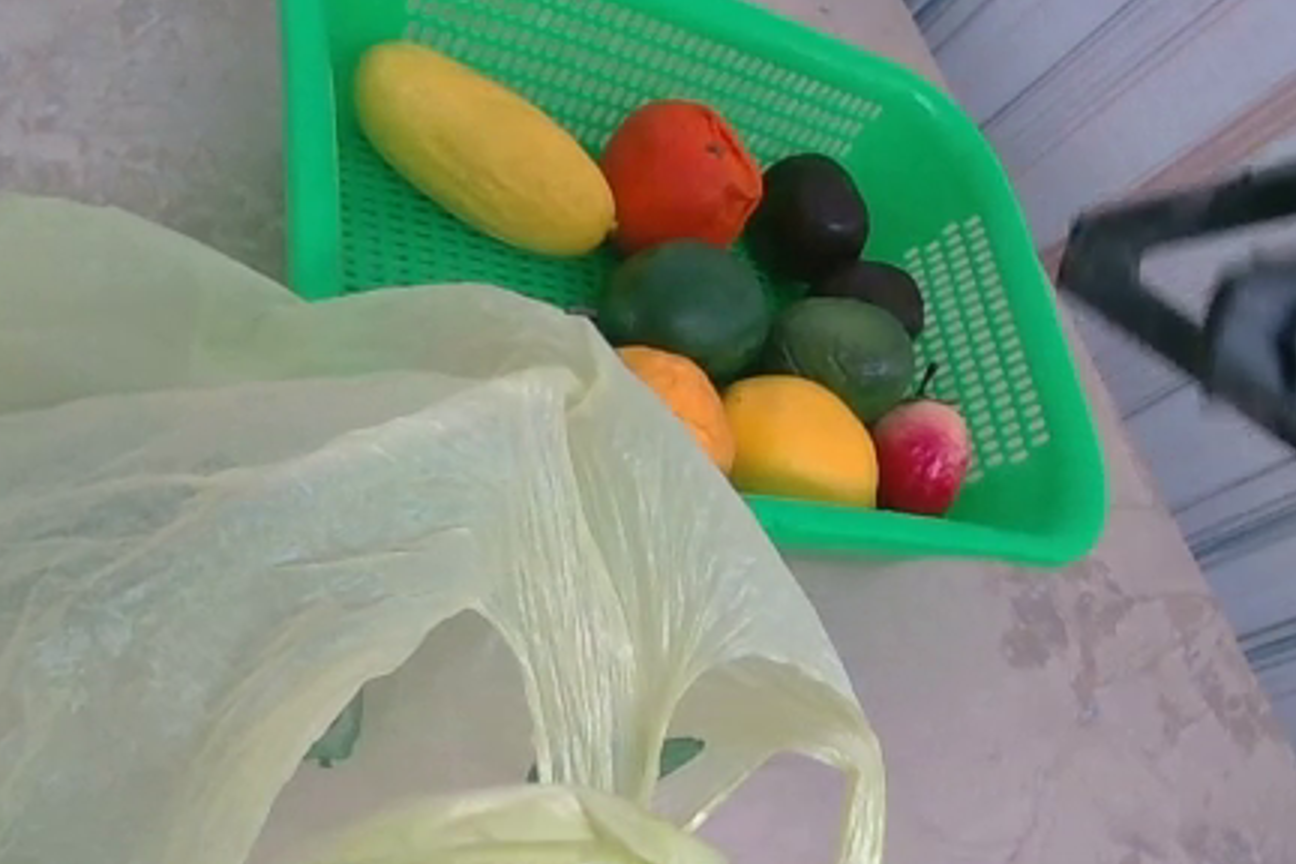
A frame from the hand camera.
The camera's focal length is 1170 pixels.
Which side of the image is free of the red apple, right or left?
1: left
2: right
1
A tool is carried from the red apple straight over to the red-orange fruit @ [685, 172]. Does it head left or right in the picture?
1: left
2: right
1
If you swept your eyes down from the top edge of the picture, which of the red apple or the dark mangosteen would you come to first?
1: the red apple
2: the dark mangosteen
2
